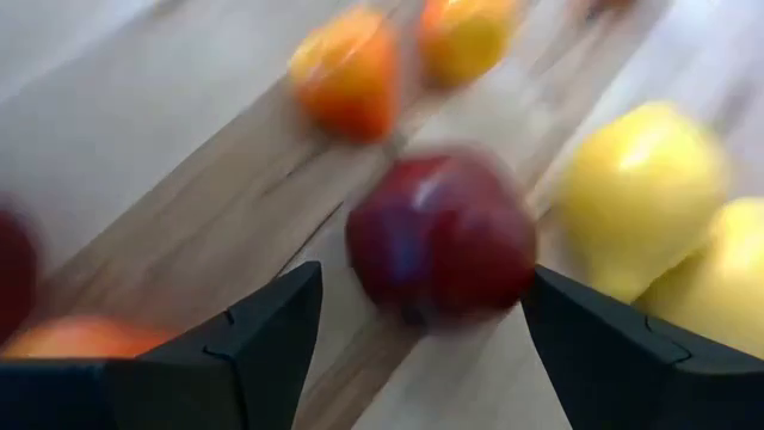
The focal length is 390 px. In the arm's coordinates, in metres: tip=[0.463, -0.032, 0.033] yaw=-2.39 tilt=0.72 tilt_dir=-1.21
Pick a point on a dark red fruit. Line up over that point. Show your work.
Dark red fruit: pixel (441, 237)
Going straight down, the gripper lands at: (420, 285)
Error right in the image ≈ -0.005 m (measured in the arm's xy plane; from this camera angle, the point appears right of the landing spot)
Error up in the image ≈ 0.008 m
Image right, in the arm's axes = (cos(yaw), sin(yaw)) = (cos(-2.39), sin(-2.39)) = (-0.731, -0.683)
Image up, in the arm's axes = (-sin(yaw), cos(yaw)) = (0.683, -0.731)
Move = error right · image right + error up · image up = -0.005 · (-0.731, -0.683) + 0.008 · (0.683, -0.731) = (0.009, -0.002) m
Goal = tip + move = (0.463, -0.032) + (0.009, -0.002) = (0.472, -0.034) m
Length of the move = √(0.009² + (-0.002)²) = 0.009 m
Lined up to begin with (within 0.02 m)? 0.009 < 0.02, so yes
